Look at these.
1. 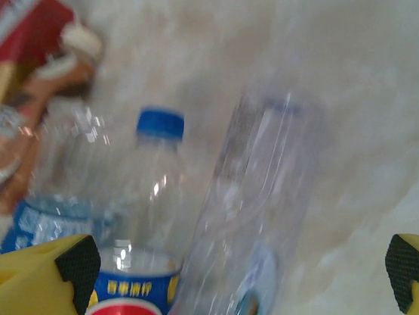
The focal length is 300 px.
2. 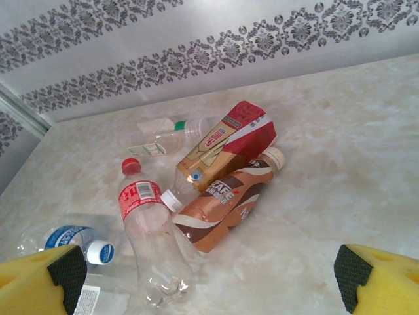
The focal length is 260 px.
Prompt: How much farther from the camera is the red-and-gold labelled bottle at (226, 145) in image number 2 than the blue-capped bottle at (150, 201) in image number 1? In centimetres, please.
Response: 12.8cm

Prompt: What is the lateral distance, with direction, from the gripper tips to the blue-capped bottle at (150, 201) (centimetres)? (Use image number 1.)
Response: left by 6.4cm

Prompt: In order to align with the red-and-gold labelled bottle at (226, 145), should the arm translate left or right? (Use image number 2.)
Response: right

